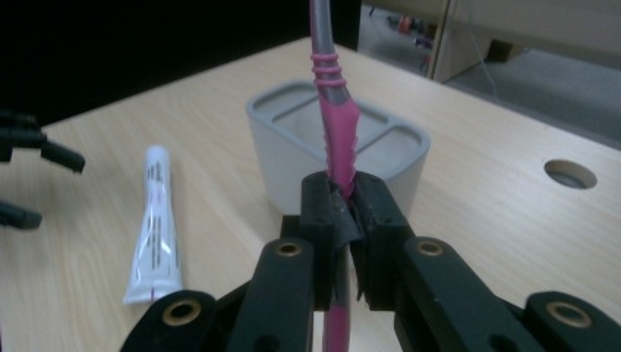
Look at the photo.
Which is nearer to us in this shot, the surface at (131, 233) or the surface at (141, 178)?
surface at (131, 233)

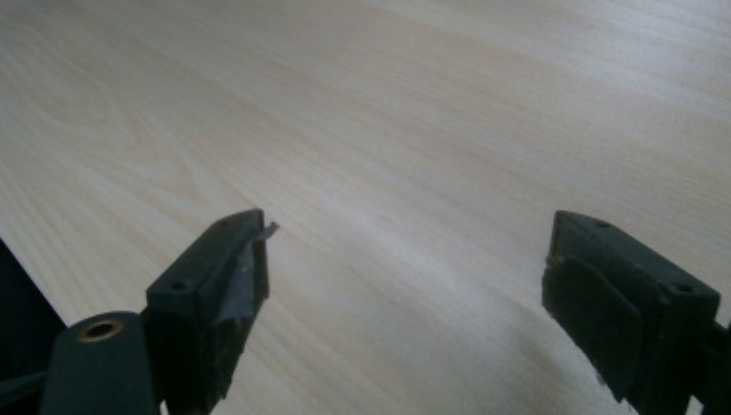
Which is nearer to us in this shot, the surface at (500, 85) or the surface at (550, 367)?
surface at (550, 367)

